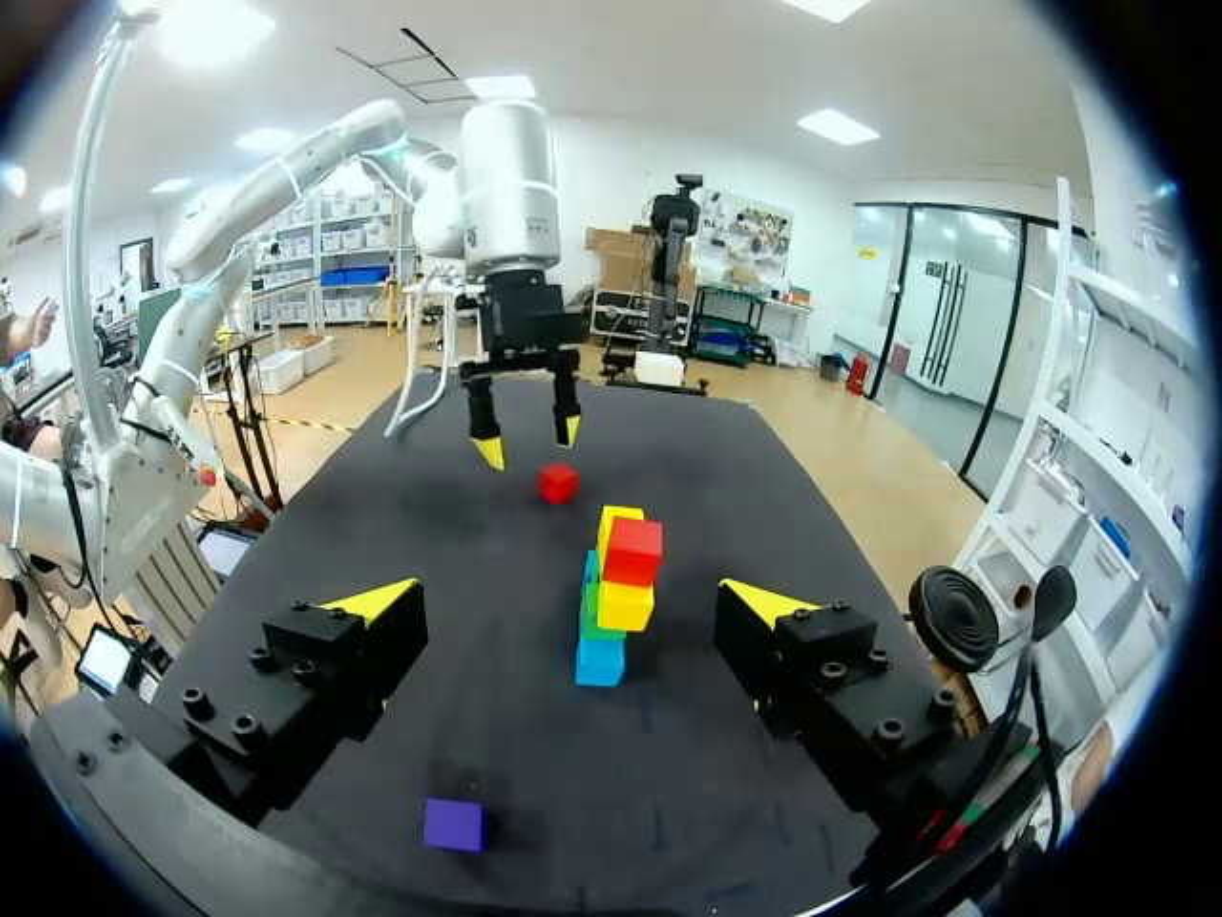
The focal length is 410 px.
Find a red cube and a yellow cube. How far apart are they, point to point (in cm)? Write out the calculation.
Red cube: pixel (634, 545), depth ≈ 22.2 cm
Yellow cube: pixel (625, 606), depth ≈ 22.6 cm
Gap across the image ≈ 4.0 cm
Depth gap = 22.6 - 22.2 = 0.4 cm
Distance = √(gap across the image² + depth gap²) = √(4.0² + 0.4²) = 4.0 cm
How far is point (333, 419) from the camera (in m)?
2.122
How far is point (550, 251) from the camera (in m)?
0.355
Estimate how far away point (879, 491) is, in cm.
198.0
